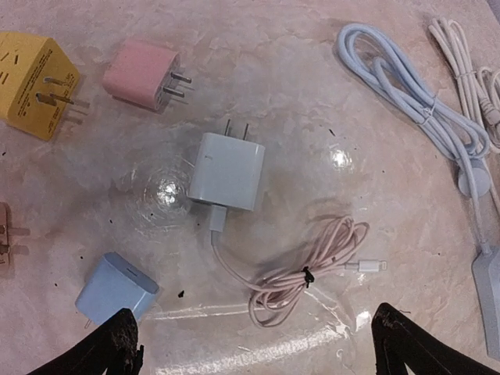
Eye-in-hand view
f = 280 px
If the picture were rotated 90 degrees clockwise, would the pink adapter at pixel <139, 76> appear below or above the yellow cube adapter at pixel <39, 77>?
below

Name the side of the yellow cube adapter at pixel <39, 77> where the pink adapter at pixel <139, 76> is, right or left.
right

